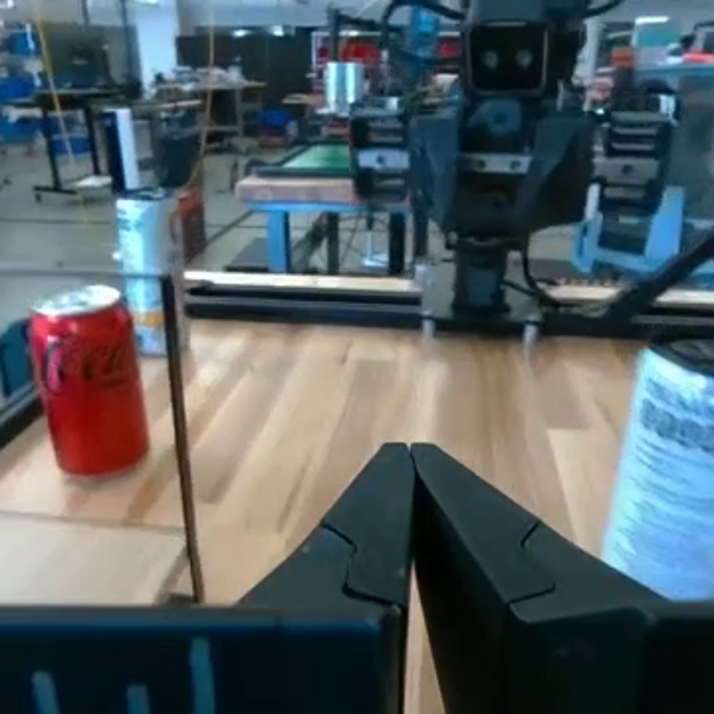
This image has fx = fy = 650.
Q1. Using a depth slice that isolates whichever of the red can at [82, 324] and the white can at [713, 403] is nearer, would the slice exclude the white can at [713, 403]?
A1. No

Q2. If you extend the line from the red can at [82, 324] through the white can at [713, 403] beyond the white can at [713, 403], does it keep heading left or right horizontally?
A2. Right

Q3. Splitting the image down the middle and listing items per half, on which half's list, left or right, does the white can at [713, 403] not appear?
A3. Left

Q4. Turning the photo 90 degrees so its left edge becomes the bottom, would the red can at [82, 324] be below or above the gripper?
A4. Below

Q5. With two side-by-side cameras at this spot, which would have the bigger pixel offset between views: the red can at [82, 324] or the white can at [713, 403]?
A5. The white can

